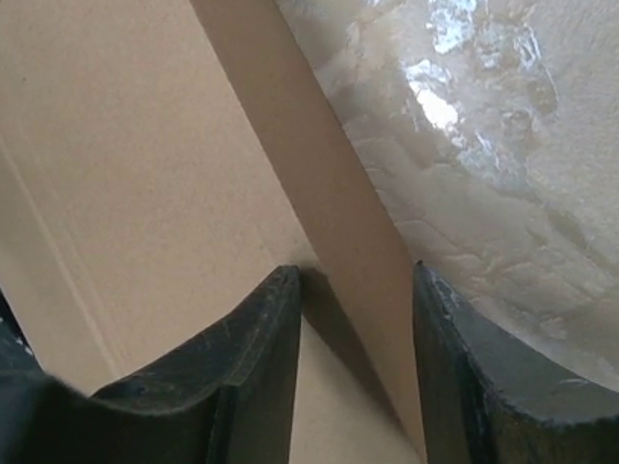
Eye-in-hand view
* **depth reading for point (490, 346):** 3.6 inches
* **depth at point (212, 314):** 6.6 inches
* **point (251, 382) camera range:** 3.2 inches
* **greater camera distance (point (23, 455), point (195, 391)):** point (195, 391)
* **depth at point (224, 332):** 3.9 inches
